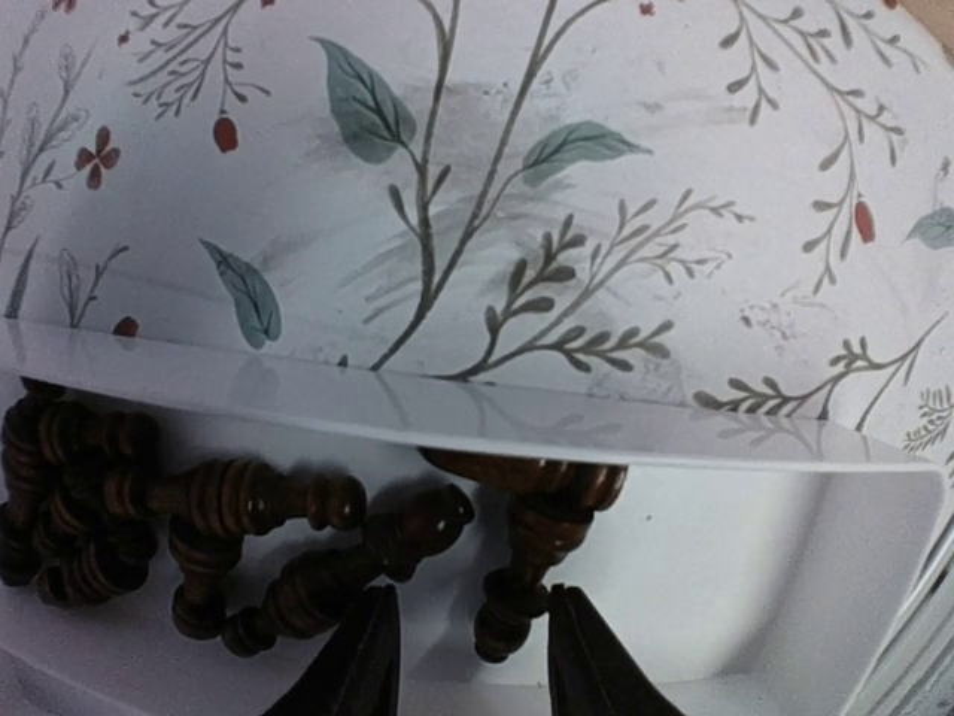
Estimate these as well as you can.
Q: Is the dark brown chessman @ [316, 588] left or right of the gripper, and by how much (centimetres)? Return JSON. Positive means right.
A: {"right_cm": -3}
